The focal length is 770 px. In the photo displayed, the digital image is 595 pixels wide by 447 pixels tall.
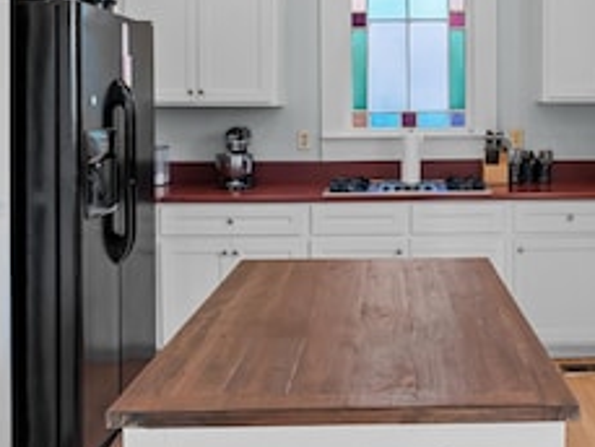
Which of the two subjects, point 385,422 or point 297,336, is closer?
point 385,422

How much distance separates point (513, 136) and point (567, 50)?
1.99 ft

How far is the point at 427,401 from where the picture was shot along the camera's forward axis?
1.28m

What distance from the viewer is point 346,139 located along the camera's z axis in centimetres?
443

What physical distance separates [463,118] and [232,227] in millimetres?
1467

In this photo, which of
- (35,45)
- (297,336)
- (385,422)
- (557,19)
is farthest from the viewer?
(557,19)

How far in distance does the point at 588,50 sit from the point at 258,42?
5.85ft

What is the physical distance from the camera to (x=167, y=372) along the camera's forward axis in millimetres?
1470

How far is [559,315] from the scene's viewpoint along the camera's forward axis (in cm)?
388

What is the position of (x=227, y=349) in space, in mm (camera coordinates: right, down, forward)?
(-125, 235, 1602)

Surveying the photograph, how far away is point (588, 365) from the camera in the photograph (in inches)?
150

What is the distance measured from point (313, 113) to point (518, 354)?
3.13 metres

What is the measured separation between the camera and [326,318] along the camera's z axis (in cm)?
180

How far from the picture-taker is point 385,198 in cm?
386

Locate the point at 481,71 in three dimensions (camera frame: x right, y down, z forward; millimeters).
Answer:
(1064, -871, 4262)

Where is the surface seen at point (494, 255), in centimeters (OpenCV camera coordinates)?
(100, 16, 385)

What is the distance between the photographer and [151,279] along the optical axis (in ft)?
11.4

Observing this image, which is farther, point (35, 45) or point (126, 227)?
point (126, 227)

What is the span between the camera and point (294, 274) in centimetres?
227

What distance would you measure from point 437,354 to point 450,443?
248 mm

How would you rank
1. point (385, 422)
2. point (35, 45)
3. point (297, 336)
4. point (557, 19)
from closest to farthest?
point (385, 422), point (297, 336), point (35, 45), point (557, 19)

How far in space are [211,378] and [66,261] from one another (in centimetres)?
145

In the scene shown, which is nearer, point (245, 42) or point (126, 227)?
point (126, 227)
